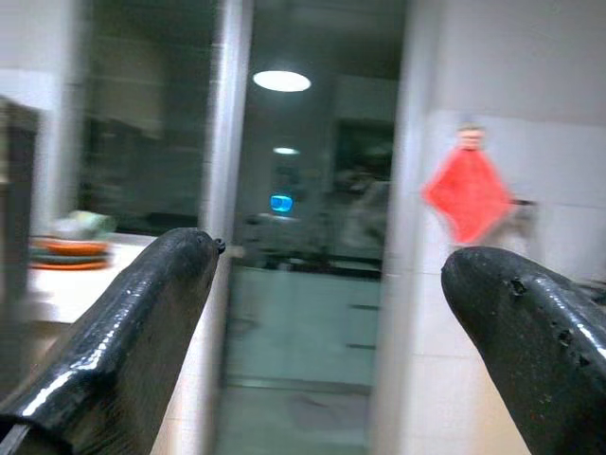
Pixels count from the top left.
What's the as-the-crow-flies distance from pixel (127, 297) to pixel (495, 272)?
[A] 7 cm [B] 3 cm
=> A
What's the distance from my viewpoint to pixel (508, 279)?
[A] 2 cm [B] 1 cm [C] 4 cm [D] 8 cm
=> D
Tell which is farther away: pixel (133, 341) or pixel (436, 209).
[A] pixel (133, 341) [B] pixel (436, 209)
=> B
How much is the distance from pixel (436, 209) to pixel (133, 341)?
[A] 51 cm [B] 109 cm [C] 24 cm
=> B
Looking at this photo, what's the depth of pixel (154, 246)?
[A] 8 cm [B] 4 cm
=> A
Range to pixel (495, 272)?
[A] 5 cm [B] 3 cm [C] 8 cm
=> C
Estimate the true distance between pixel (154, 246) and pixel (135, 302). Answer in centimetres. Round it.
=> 2 cm
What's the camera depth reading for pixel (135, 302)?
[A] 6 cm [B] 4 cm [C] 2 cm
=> A
